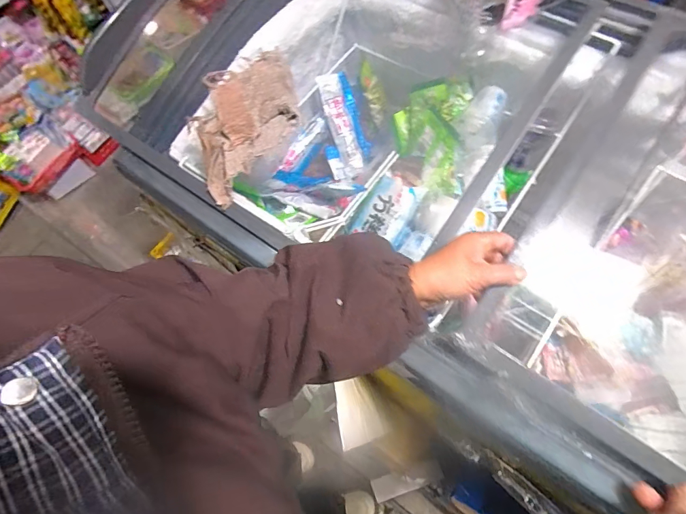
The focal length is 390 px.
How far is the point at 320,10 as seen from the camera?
2.303 ft

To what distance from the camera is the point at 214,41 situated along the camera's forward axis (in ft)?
3.857

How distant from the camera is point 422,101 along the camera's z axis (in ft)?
2.065

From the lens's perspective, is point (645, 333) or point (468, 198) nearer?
point (468, 198)

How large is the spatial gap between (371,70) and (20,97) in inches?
59.47

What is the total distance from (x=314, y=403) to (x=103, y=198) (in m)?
1.367

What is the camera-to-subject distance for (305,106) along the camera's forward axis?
0.781 m

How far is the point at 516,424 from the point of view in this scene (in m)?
0.399

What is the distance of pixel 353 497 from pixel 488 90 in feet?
3.446

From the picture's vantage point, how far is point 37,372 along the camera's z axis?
0.156 metres

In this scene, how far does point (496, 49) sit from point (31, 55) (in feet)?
5.941

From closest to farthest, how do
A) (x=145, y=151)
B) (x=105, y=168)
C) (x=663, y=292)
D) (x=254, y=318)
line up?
(x=254, y=318) → (x=145, y=151) → (x=663, y=292) → (x=105, y=168)

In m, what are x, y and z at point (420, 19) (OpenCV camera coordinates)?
(0.138, -0.422, 0.683)

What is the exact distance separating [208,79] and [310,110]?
27.8cm

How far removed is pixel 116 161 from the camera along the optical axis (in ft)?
1.959

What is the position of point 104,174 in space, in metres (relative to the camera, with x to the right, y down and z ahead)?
(-1.000, -0.347, 1.615)

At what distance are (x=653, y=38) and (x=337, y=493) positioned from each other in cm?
115.3

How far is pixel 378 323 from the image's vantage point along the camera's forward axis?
0.369 metres

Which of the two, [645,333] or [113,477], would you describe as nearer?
[113,477]

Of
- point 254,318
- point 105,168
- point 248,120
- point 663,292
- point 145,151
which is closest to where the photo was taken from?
point 254,318

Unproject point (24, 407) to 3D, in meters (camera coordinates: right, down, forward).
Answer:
(-0.124, 0.059, 0.150)

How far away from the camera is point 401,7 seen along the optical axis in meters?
0.677

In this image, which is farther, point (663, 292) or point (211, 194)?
point (663, 292)
